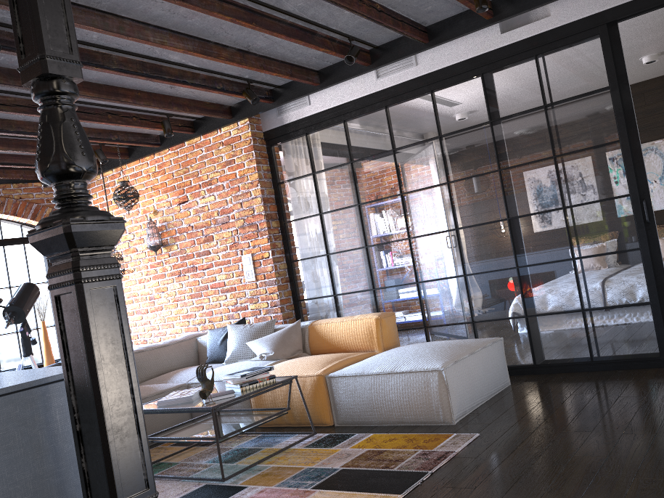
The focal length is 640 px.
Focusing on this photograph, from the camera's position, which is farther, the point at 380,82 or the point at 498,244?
the point at 380,82

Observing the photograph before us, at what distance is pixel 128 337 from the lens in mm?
1846

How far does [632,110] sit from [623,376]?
1.79 metres

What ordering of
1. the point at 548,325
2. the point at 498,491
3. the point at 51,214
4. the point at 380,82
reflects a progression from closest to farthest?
the point at 51,214, the point at 498,491, the point at 548,325, the point at 380,82

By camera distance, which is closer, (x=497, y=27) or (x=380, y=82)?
(x=497, y=27)

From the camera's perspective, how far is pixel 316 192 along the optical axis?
19.2ft

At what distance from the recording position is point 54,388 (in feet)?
6.52

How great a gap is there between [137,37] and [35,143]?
2718mm

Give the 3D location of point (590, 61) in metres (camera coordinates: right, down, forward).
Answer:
(1.79, -1.30, 4.47)

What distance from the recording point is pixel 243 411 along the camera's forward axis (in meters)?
4.27

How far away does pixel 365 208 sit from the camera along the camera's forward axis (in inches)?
220

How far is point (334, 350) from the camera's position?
5.15 metres

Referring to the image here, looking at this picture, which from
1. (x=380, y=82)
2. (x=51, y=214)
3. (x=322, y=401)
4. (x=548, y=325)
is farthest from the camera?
(x=380, y=82)

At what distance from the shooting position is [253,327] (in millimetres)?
5532

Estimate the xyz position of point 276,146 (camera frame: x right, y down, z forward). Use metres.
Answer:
(-0.53, -0.97, 6.10)

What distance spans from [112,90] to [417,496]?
3.79 metres

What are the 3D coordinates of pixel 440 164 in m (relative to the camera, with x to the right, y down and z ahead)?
(0.87, -0.68, 5.16)

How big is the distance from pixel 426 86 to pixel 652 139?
436 centimetres

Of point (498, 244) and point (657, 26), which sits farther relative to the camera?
point (657, 26)

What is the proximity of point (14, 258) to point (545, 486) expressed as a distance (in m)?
44.1

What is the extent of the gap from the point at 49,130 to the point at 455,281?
3.84 m

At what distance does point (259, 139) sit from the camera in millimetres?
6085

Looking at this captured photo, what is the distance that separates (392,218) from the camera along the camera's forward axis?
5.44 metres
